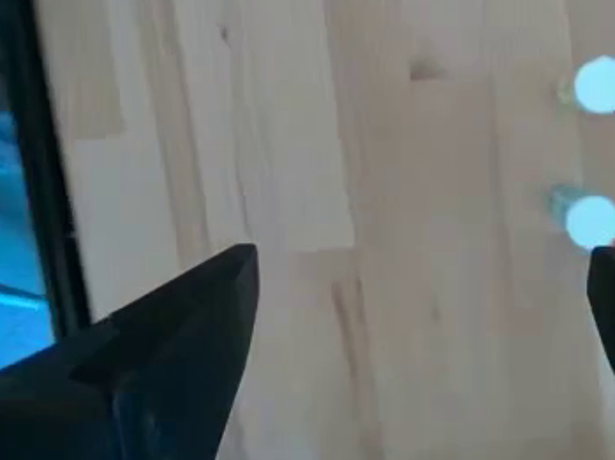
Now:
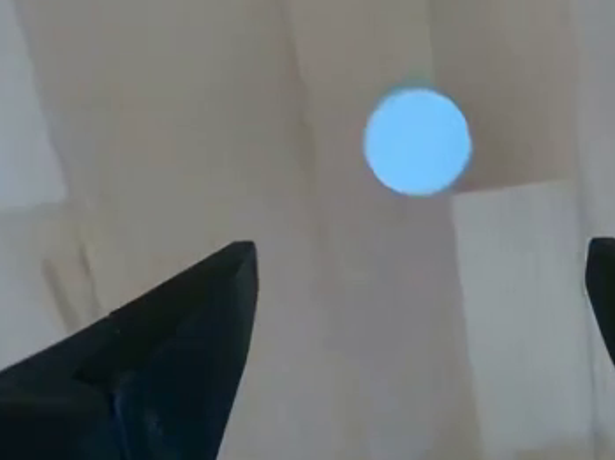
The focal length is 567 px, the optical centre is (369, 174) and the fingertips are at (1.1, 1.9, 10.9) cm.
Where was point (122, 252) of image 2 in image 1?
[384, 289]
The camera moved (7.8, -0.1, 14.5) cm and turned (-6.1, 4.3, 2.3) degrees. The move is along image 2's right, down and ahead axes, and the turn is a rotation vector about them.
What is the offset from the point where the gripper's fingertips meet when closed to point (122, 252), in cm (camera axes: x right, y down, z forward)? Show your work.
Same point in image 1: (384, 289)
Lens distortion: small
Corrected for the turn = (384, 289) rotated by (6.1, -4.3, -2.3) degrees = (345, 227)
Parallax in x = 345 - 122 = 223 px
Pixels from centre = 345 - 369 = -24 px
Depth = (focal length * move right - pixels from centre * move ahead) / parallax = (567 * 7.8 - (-24) * 14.5) / 223 = (4422.6 - (-348)) / 223 = 4770.6 / 223 = 21.4 cm
Right of the camera = (x - centre x) * depth / focal length = (122 - 369) * 21.4 / 567 = -9.3 cm
Down from the camera = (y - centre y) * depth / focal length = (252 - 174) * 21.4 / 567 = 2.9 cm
From the fingertips = (right, down, depth) - fingertips = (-9.3, 2.9, 21.4) - (1.1, 1.9, 10.9) = (-10.4, 1.0, 10.5) cm
Between the fingers? no
